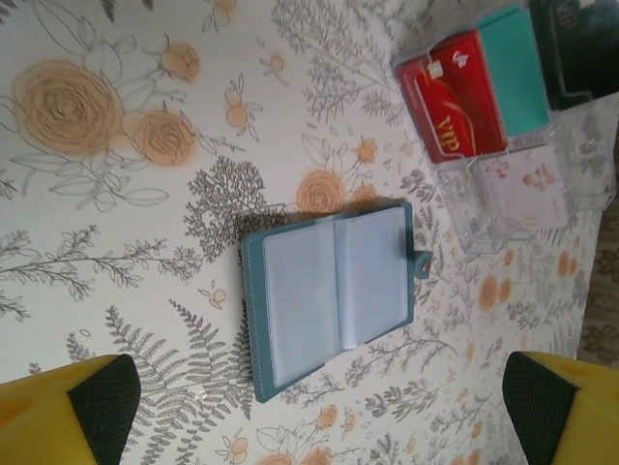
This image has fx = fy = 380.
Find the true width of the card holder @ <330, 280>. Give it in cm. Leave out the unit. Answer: 9.7
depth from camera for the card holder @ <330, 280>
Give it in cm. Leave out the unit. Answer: 25.6
